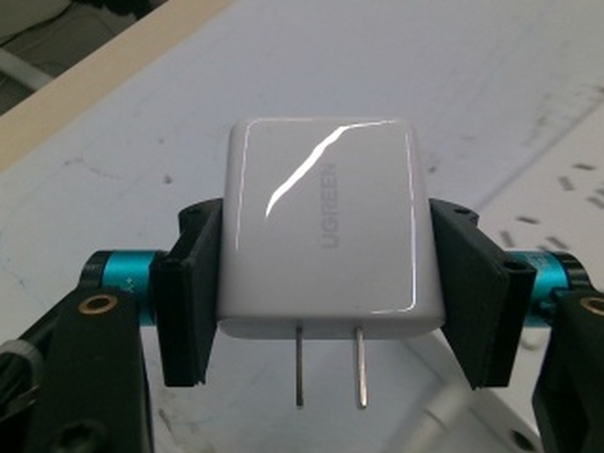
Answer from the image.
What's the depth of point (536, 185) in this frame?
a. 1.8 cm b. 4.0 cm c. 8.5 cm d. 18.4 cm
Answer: d. 18.4 cm
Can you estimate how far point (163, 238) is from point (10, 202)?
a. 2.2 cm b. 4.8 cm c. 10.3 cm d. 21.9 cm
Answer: c. 10.3 cm
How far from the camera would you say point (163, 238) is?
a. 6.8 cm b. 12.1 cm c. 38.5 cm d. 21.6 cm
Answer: d. 21.6 cm
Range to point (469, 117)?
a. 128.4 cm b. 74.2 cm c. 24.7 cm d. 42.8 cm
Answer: c. 24.7 cm
